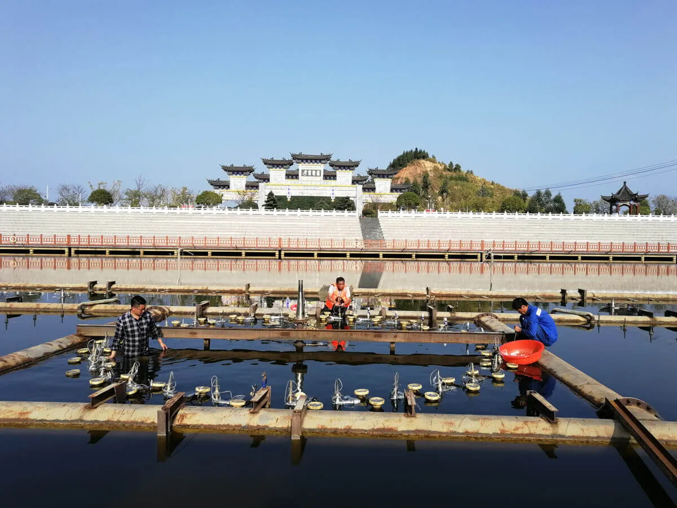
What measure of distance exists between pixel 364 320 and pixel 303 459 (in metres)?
8.45

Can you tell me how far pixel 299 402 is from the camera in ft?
24.7

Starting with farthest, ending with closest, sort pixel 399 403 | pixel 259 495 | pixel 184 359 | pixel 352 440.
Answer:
pixel 184 359 → pixel 399 403 → pixel 352 440 → pixel 259 495

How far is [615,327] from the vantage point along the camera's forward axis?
53.6 ft

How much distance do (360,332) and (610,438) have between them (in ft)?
19.0

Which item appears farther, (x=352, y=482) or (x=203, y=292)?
(x=203, y=292)

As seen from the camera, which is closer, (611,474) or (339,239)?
(611,474)

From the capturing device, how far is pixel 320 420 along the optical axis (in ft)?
24.0

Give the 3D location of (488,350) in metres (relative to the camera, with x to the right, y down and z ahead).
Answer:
(3.68, 2.37, 12.56)

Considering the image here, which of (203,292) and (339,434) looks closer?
(339,434)

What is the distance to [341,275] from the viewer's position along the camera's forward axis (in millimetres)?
32562

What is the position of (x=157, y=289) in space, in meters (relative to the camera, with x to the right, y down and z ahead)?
(-7.86, 1.56, 22.19)

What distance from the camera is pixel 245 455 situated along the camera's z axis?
686cm

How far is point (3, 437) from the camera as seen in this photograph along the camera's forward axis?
7.23m

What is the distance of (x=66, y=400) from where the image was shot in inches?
346

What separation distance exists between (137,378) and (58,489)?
394 cm

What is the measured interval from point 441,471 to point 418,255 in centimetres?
4325

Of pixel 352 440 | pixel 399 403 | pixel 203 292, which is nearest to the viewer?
pixel 352 440

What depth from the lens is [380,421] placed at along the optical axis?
7336 millimetres

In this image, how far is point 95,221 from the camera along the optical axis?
5400 cm

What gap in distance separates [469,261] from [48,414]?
139ft

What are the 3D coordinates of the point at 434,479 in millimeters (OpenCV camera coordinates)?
(1195, 2816, 6379)

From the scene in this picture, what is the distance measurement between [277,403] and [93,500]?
3.41m
